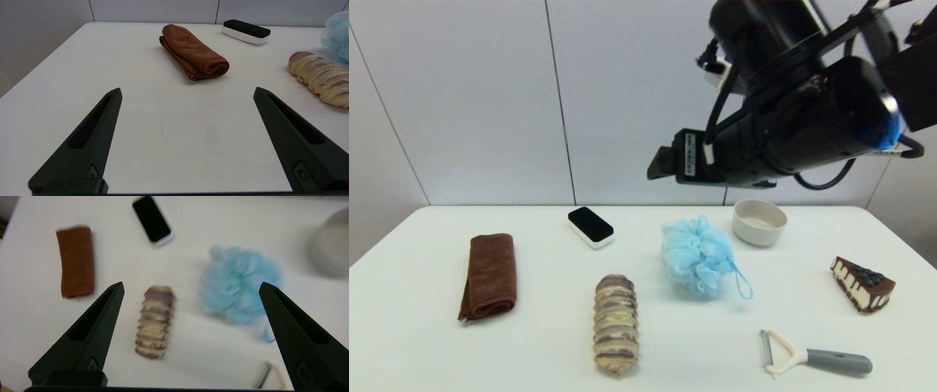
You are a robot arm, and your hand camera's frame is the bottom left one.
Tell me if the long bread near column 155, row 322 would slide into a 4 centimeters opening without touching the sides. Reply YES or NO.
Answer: NO
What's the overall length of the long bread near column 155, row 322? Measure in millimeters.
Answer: I'd say 153 millimeters.
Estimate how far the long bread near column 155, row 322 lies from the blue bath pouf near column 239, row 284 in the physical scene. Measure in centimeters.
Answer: Around 17.9 centimeters.
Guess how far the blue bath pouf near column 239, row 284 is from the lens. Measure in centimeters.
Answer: Looks like 29.3 centimeters.
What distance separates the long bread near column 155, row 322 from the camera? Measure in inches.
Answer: Around 14.3 inches.
